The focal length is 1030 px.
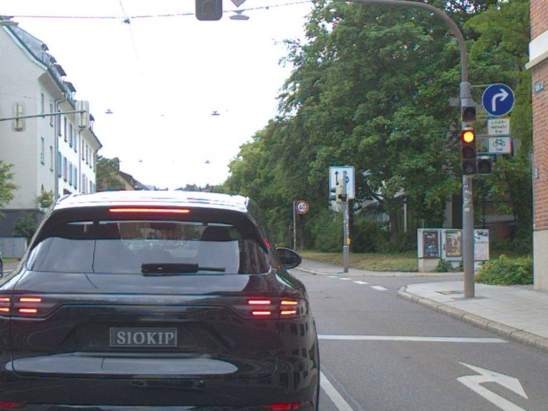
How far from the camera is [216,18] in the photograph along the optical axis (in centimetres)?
1935

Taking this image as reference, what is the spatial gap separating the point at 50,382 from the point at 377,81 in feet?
132

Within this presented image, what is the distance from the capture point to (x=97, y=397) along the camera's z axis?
5.31 metres

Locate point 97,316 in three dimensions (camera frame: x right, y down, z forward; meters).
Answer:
(-0.93, 0.56, 5.37)

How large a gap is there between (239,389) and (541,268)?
616 inches

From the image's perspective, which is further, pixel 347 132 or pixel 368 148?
pixel 347 132

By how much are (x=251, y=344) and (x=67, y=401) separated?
98 centimetres

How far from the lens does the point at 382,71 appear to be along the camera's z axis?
49.7 m

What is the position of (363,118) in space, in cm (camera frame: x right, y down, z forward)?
(367, -344, 4262)

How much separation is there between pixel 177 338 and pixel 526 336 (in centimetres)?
946

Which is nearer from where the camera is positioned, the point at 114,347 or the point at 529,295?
the point at 114,347

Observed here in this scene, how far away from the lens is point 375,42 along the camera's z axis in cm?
4189

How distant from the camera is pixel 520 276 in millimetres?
22776

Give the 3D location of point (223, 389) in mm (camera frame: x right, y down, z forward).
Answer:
(-263, 905, 5291)

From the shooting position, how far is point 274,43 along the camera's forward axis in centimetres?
5574

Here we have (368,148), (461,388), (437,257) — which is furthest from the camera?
(368,148)

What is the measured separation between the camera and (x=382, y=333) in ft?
47.3

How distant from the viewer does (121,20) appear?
27.8m

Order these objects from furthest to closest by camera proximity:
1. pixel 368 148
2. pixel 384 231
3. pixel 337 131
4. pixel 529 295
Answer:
pixel 384 231 > pixel 337 131 > pixel 368 148 > pixel 529 295

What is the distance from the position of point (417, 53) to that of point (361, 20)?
2850 millimetres

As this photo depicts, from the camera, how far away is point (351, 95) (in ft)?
146

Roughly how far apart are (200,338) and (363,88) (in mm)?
41418

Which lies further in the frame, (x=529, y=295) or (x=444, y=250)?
(x=444, y=250)
